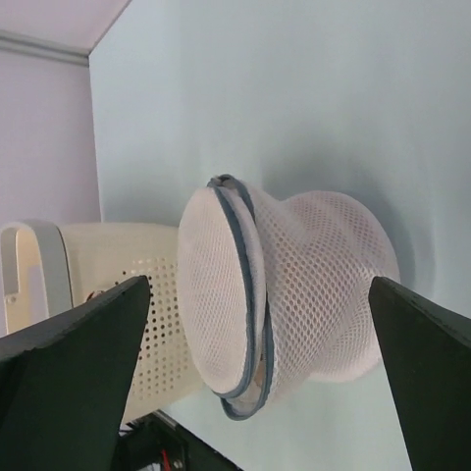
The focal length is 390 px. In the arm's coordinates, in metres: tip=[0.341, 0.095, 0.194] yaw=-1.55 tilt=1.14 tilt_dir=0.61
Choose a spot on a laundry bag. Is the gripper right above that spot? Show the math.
Laundry bag: at (276, 274)
Going straight down, the gripper lands at: (459, 256)
Gap right in the picture ≈ -0.058 m
Gap up in the picture ≈ -0.008 m
Picture right, in the arm's axes = (cos(yaw), sin(yaw)) = (cos(-1.55), sin(-1.55)) = (0.021, -1.000)
Picture up, in the arm's axes = (-sin(yaw), cos(yaw)) = (1.000, 0.021)
Move = gap right * picture right + gap up * picture up = -0.058 * (0.021, -1.000) + (-0.008) * (1.000, 0.021) = (-0.009, 0.058) m
New position = tip + move = (0.341, 0.095) + (-0.009, 0.058) = (0.332, 0.153) m
Distance to move = sqrt((-0.009)^2 + 0.058^2) = 0.059 m
Lined up (within 0.02 m)? 0.059 >= 0.02, so no
